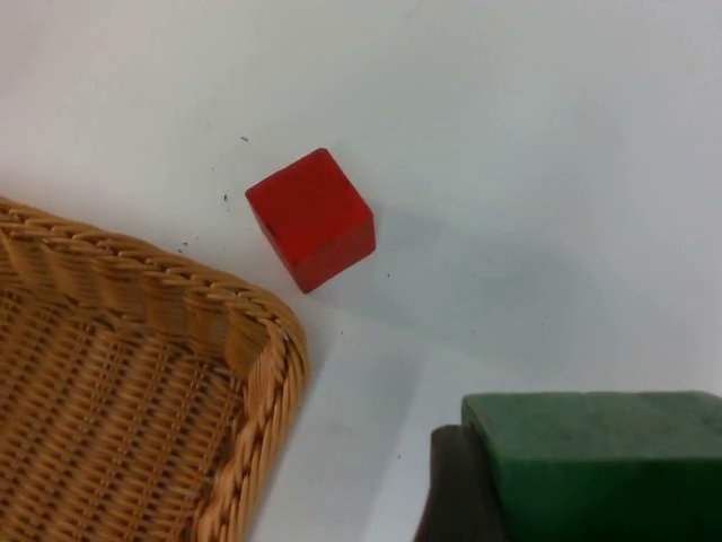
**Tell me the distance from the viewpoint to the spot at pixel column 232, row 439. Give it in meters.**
0.345 m

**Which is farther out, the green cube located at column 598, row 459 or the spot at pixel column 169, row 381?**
The spot at pixel column 169, row 381

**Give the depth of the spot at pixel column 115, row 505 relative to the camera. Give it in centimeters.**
33.7 cm

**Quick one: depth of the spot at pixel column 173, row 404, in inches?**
13.9 in

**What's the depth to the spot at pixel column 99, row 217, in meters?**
0.405 m

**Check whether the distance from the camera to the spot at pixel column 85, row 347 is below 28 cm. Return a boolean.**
False

